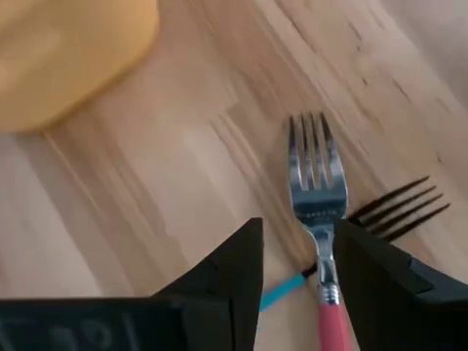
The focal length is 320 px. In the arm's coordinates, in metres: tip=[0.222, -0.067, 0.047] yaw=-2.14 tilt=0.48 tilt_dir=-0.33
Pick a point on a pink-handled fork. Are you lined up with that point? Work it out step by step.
Pink-handled fork: at (320, 209)
Going straight down, the gripper lands at: (306, 223)
Gap right in the picture ~ 0.007 m
Gap up in the picture ~ 0.007 m
Picture right, in the arm's axes = (cos(yaw), sin(yaw)) = (cos(-2.14), sin(-2.14)) = (-0.539, -0.842)
Picture up, in the arm's axes = (-sin(yaw), cos(yaw)) = (0.842, -0.539)
Move = gap right * picture right + gap up * picture up = 0.007 * (-0.539, -0.842) + 0.007 * (0.842, -0.539) = (0.002, -0.010) m
Target = tip + move = (0.222, -0.067) + (0.002, -0.010) = (0.224, -0.077) m
Length of the move = sqrt(0.002**2 + (-0.010)**2) = 0.010 m
Lined up (within 0.02 m)? 0.010 < 0.02, so yes
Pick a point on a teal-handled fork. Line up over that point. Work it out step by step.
Teal-handled fork: at (383, 223)
Going straight down, the gripper lands at: (306, 223)
Gap right in the picture ~ 0.040 m
Gap up in the picture ~ -0.001 m
Picture right, in the arm's axes = (cos(yaw), sin(yaw)) = (cos(-2.14), sin(-2.14)) = (-0.539, -0.842)
Picture up, in the arm's axes = (-sin(yaw), cos(yaw)) = (0.842, -0.539)
Move = gap right * picture right + gap up * picture up = 0.040 * (-0.539, -0.842) + (-0.001) * (0.842, -0.539) = (-0.022, -0.033) m
Target = tip + move = (0.222, -0.067) + (-0.022, -0.033) = (0.200, -0.100) m
Length of the move = sqrt((-0.022)**2 + (-0.033)**2) = 0.040 m
Lined up before moving (within 0.02 m)? 0.040 >= 0.02, so no
